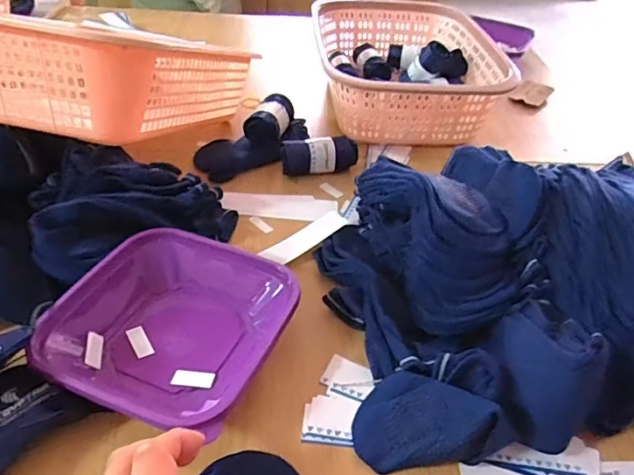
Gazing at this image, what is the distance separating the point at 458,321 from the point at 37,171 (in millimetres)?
454

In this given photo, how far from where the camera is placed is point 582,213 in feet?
1.516

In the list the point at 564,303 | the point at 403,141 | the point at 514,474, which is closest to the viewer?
the point at 514,474

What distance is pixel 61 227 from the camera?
1.635ft

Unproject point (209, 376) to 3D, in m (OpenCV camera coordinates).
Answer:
(-0.091, 0.118, 0.435)

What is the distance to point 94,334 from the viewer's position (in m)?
0.459

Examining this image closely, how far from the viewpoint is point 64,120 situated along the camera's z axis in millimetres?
492

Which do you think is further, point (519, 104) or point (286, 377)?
point (519, 104)

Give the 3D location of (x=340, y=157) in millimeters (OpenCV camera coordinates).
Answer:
(30, -102, 666)

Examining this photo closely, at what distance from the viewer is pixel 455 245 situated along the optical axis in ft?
1.467

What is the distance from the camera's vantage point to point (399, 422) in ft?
1.301

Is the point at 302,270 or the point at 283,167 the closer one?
the point at 302,270

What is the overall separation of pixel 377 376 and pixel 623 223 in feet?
0.821

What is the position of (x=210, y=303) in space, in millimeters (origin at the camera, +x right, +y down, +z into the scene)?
(-104, 64, 504)

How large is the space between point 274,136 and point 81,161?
0.239 meters

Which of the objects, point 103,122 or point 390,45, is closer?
point 103,122

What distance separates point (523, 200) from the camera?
460mm

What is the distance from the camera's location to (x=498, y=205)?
49.7 centimetres

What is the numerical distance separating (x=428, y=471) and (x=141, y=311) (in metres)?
0.298

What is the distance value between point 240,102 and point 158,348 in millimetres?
423

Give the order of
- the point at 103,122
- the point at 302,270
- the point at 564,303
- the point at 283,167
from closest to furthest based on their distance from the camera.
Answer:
the point at 564,303
the point at 103,122
the point at 302,270
the point at 283,167

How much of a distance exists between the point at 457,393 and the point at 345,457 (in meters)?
0.099

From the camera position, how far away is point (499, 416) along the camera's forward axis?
0.365m
